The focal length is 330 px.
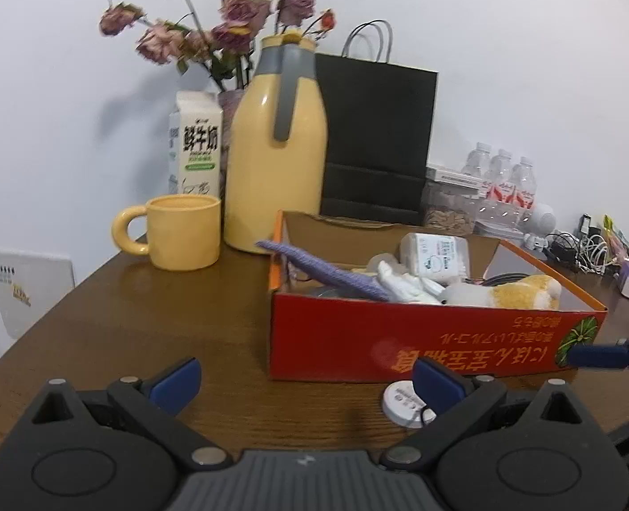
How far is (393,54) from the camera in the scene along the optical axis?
59.4 centimetres

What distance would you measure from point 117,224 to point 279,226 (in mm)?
212

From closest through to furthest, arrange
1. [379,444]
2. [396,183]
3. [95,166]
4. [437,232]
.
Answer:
[379,444] < [437,232] < [396,183] < [95,166]

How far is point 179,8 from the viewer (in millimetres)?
533

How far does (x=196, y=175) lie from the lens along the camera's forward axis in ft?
1.647

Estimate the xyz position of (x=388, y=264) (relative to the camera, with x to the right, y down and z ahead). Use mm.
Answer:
(62, 7, 276)

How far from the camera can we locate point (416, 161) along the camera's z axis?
1.827ft

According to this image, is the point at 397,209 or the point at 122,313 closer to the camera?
the point at 122,313

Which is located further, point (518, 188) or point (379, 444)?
point (518, 188)

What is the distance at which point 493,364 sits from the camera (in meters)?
0.234

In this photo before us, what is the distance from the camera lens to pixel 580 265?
2.168 ft

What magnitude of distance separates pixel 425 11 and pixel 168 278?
725mm

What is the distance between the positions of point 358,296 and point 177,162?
1.345ft

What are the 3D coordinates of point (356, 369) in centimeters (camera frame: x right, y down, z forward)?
(3.0, 7.9, 22.1)

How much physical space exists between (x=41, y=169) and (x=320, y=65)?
737 millimetres

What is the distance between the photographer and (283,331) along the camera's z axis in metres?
0.205

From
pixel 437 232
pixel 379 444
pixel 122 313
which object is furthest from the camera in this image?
pixel 437 232

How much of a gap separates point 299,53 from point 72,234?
0.726m

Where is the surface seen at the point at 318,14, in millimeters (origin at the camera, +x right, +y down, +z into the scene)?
(11, -504, 558)

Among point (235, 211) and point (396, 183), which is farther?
point (396, 183)

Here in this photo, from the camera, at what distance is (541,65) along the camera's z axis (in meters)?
0.582

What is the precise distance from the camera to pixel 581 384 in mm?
233

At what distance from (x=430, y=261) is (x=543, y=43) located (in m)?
0.725
